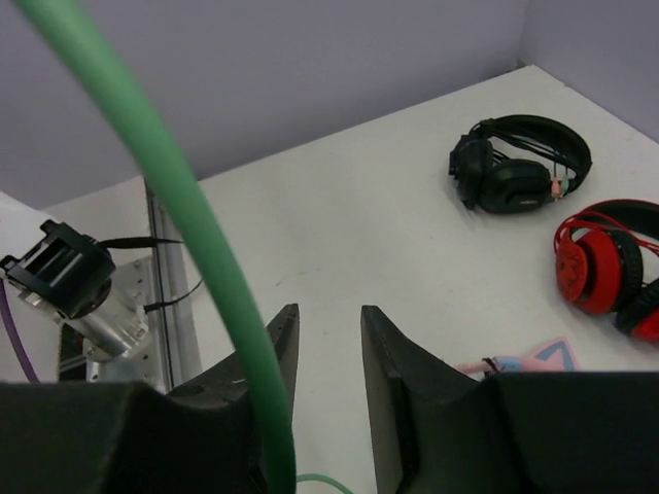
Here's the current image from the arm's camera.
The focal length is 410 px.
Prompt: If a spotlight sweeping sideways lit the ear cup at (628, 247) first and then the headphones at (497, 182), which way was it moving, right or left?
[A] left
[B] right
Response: A

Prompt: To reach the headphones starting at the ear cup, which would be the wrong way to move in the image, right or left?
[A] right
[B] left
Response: A

